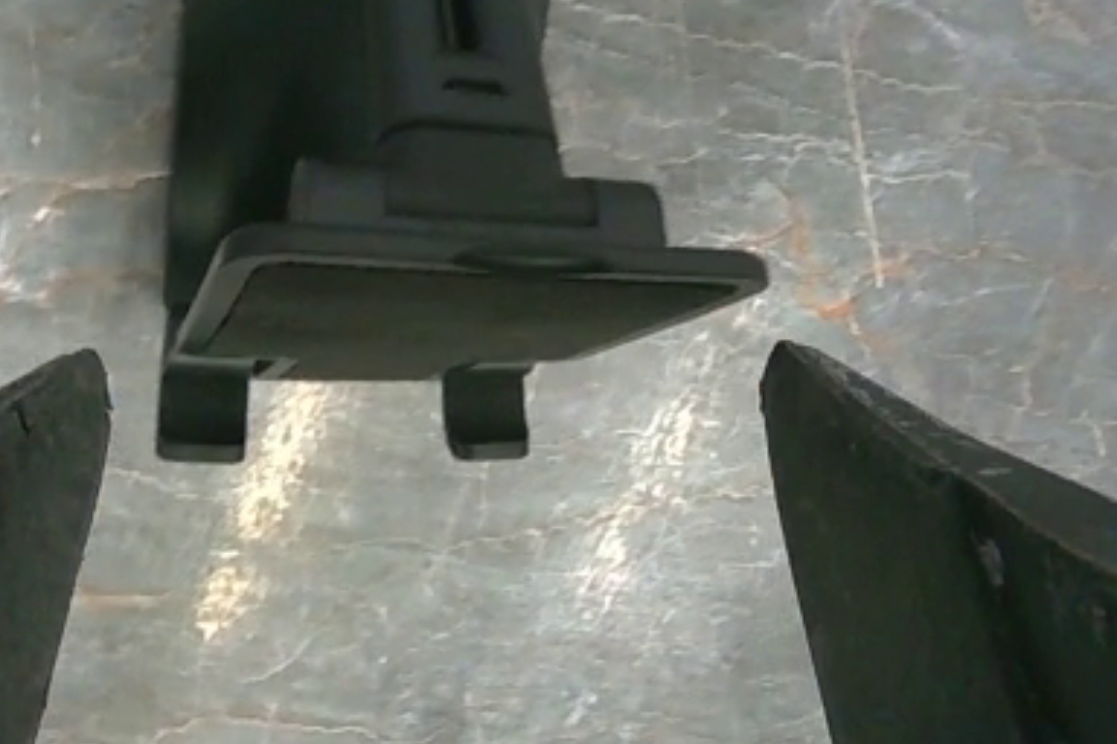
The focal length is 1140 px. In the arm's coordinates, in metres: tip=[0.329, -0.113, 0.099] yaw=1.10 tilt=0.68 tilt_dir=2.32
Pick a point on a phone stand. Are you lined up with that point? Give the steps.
Phone stand: at (417, 164)
Where the gripper would land, going straight down: (404, 341)
Gap right in the picture ≈ -0.001 m
Gap up in the picture ≈ 0.029 m
Picture right, in the arm's axes = (cos(yaw), sin(yaw)) = (cos(1.10), sin(1.10)) = (0.454, 0.891)
Picture up, in the arm's axes = (-sin(yaw), cos(yaw)) = (-0.891, 0.454)
Move = gap right * picture right + gap up * picture up = -0.001 * (0.454, 0.891) + 0.029 * (-0.891, 0.454) = (-0.026, 0.012) m
New position = tip + move = (0.329, -0.113) + (-0.026, 0.012) = (0.303, -0.101) m
Distance to move = sqrt((-0.026)^2 + 0.012^2) = 0.029 m
Lined up (within 0.02 m)? 0.029 >= 0.02, so no
